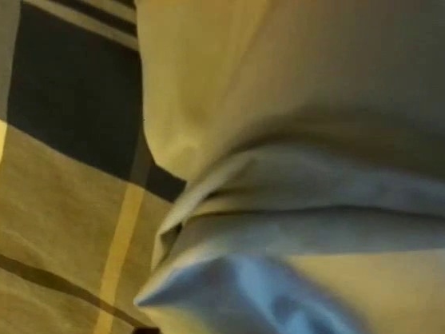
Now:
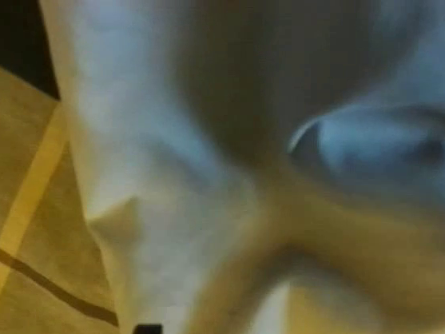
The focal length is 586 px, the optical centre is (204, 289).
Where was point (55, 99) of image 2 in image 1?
[127, 181]
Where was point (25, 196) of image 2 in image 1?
[114, 258]
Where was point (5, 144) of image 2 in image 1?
[97, 220]
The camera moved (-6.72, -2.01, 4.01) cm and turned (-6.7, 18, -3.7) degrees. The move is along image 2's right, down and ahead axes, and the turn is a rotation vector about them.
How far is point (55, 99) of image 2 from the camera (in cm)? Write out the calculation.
Match in image 1: (127, 181)
Lens distortion: small
With the camera's turn undone = (127, 181) rotated by (6.7, -18, 3.7) degrees = (-70, 81)
Parallax in x = -70 − 55 = -125 px
Pixels from centre = -70 − 204 = -274 px
Depth = (focal length × move right − pixels from centre × move ahead) ÷ parallax = (586 × (-6.72) − (-274) × 4.01) ÷ (-125) = (-3937.92 − (-1098.74)) ÷ (-125) = -2839.18 ÷ (-125) = 22.7 cm
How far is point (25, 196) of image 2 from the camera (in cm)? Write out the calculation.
Match in image 1: (114, 258)
Lens distortion: small
With the camera's turn undone = (114, 258) rotated by (6.7, -18, 3.7) degrees = (-89, 168)
Parallax in x = -89 − 25 = -114 px
Pixels from centre = -89 − 204 = -293 px
Depth = (focal length × move right − pixels from centre × move ahead) ÷ parallax = (586 × (-6.72) − (-293) × 4.01) ÷ (-114) = (-3937.92 − (-1174.93)) ÷ (-114) = -2762.99 ÷ (-114) = 24.2 cm
